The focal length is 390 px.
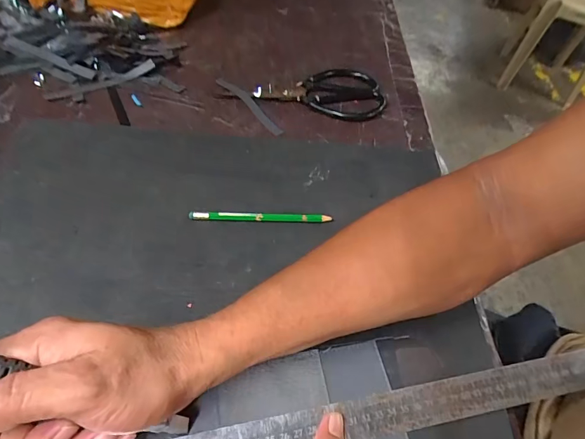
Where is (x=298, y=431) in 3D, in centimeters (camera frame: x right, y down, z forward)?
(0.4, 14.7, 27.2)

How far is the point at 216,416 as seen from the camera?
0.278 metres

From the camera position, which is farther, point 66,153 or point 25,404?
point 66,153

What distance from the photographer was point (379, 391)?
29.5cm

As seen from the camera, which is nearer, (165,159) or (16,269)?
(16,269)

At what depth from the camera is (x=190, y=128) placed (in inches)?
19.00

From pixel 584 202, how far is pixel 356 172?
0.235 m

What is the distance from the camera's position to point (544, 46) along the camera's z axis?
7.369 ft

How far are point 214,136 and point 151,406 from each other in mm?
332

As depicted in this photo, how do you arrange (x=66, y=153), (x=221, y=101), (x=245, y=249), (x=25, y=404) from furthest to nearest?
1. (x=221, y=101)
2. (x=66, y=153)
3. (x=245, y=249)
4. (x=25, y=404)

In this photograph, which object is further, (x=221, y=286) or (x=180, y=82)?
(x=180, y=82)

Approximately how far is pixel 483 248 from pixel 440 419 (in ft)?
0.416

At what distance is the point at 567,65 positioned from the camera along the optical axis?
232.1 centimetres

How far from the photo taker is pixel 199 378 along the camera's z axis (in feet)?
0.758

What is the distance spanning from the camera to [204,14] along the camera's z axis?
663mm

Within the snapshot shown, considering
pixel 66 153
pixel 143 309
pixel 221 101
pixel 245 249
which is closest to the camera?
pixel 143 309

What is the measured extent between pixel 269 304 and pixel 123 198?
22.8 centimetres

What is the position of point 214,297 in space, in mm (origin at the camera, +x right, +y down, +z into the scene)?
(-66, 67, 334)

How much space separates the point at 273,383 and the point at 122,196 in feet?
0.794

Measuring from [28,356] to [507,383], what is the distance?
327 mm

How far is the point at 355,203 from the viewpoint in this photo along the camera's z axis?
41.8 centimetres

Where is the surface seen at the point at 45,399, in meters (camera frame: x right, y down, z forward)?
(-0.117, 0.085, 0.186)

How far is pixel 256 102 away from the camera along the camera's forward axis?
509mm
